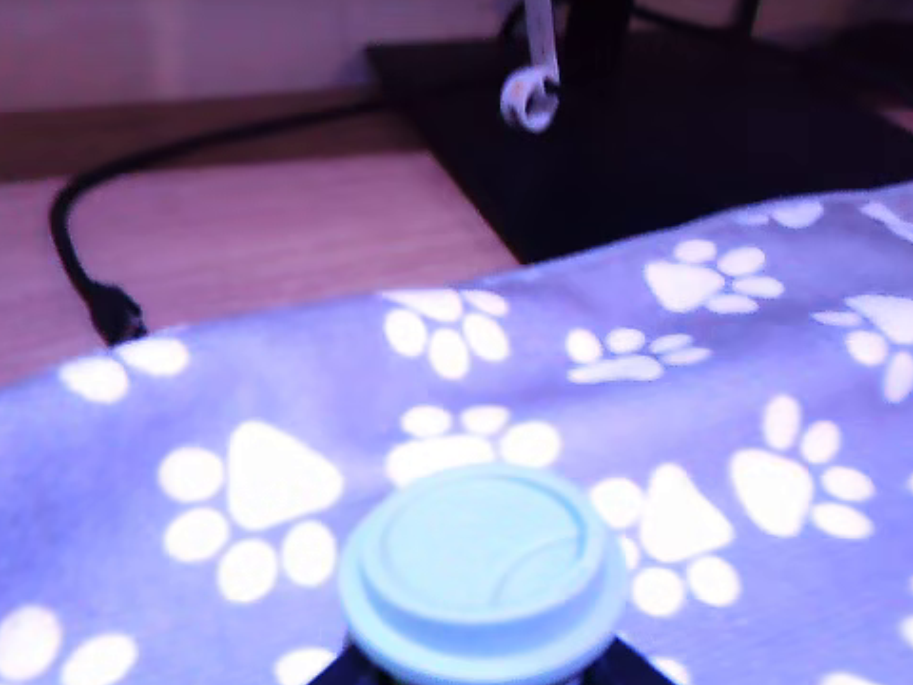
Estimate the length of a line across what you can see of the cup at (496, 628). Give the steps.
Physical size ≈ 3.1 cm
Edge pixels: (393, 678), (624, 568)
Size in the image = √((624 − 393)² + (678 − 568)²) = 256 px
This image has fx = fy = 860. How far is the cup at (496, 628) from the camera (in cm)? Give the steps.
Distance = focal length × physical size / size in the image = 860 × 3.1 / 256 = 10.4 cm
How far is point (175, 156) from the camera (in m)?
0.289
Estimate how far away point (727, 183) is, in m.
0.279
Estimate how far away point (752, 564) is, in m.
0.164
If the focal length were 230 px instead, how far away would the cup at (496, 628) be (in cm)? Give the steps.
Distance = focal length × physical size / size in the image = 230 × 3.1 / 256 = 2.8 cm
